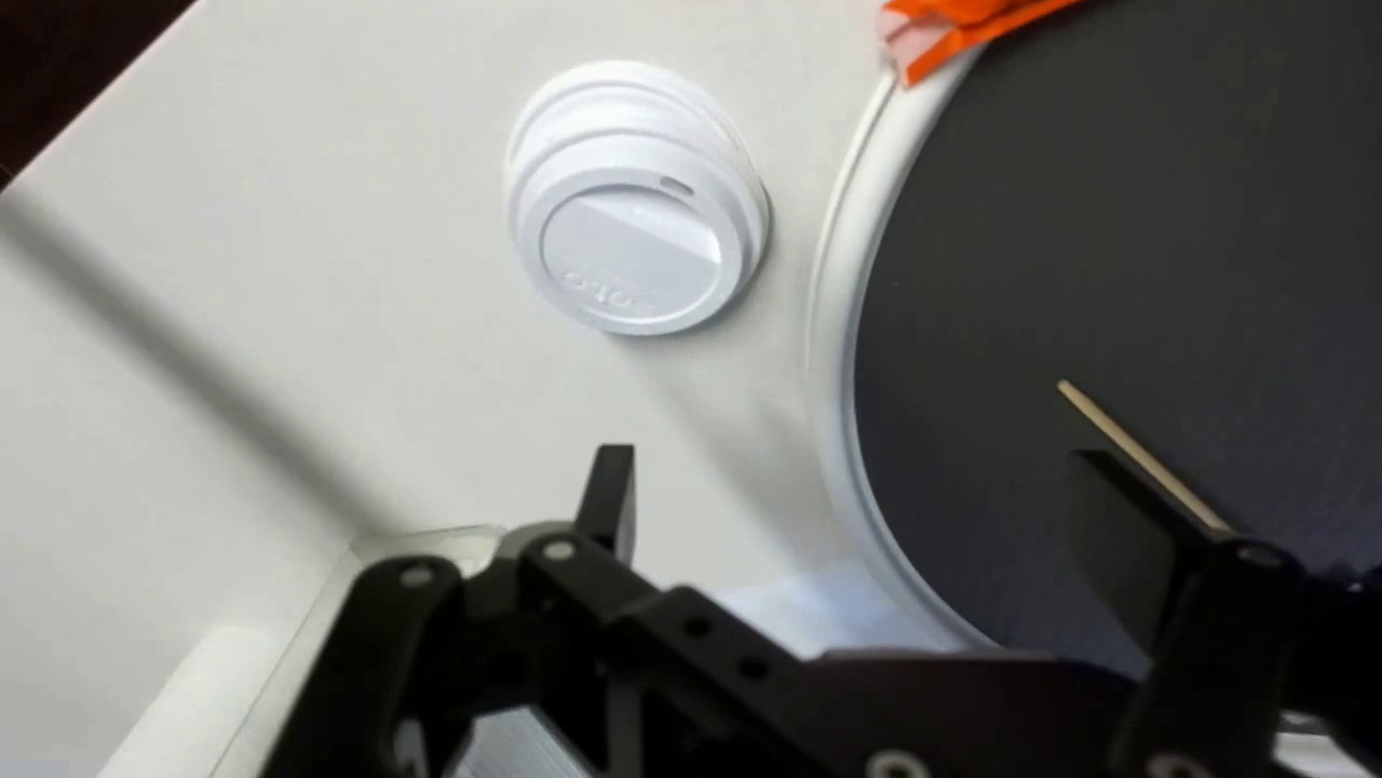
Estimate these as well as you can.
(1) Is the white sip lid more than 1 inch wide, edge to edge?
[a] Yes
[b] No
Solution: [a]
